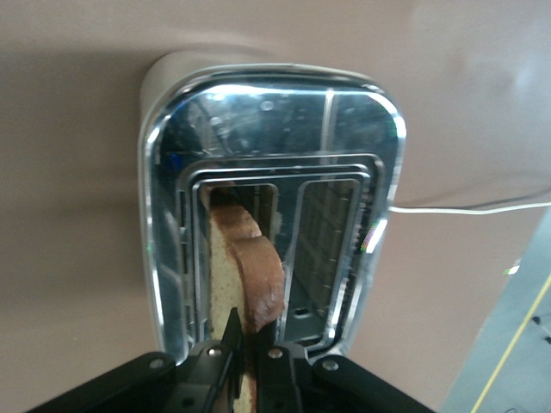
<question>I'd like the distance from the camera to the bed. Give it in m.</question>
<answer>I can't answer that: there isn't a bed in the photo.</answer>
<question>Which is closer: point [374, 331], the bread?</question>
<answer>the bread</answer>
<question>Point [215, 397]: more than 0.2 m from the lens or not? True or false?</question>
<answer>false</answer>
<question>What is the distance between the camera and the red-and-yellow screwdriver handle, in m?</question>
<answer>I can't find the red-and-yellow screwdriver handle in this picture.</answer>
